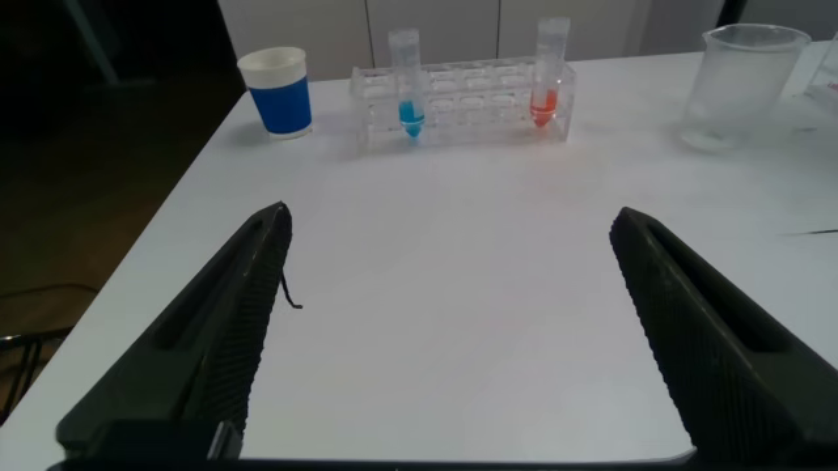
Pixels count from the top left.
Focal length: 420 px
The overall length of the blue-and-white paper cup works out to 4.2 in.
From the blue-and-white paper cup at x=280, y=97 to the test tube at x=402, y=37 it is 6.2 in.
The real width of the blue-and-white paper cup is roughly 2.5 in.
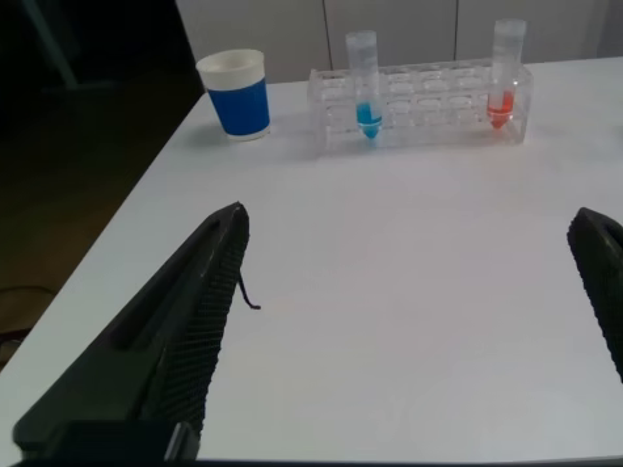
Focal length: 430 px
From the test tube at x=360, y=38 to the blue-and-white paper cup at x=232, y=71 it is 5.7 in.
